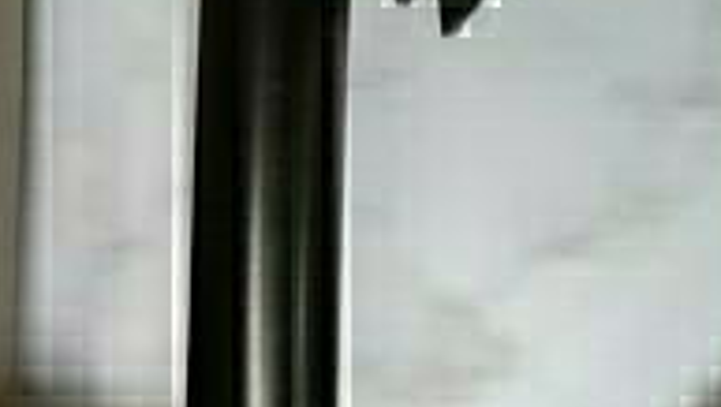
camera to the marble counter at x=607, y=199 distance pls
[centimetres] No need to be exact. About 23cm.
If I drew a straight line from the surface at x=629, y=255 to the surface at x=102, y=285, how long would it be, in centimetres? No need to be exact. About 10cm.
Is the surface at x=289, y=72 nearer the camera than the surface at x=692, y=225 is? True or false? True.
Does the surface at x=629, y=255 fall at a range of less than 10cm from the camera? True or false? False.
How far is the surface at x=289, y=72 from the surface at x=640, y=192, in centimetres? No need to be exact. About 13cm.
